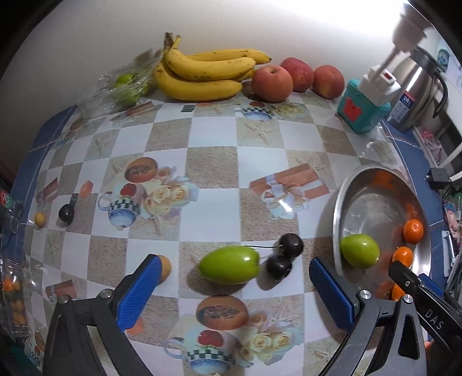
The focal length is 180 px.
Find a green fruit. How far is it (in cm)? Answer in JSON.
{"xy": [229, 265], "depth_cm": 14.4}
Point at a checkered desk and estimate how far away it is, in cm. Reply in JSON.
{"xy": [214, 162], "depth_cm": 21.7}
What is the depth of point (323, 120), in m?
0.263
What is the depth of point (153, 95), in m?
0.286
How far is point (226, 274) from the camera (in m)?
0.144
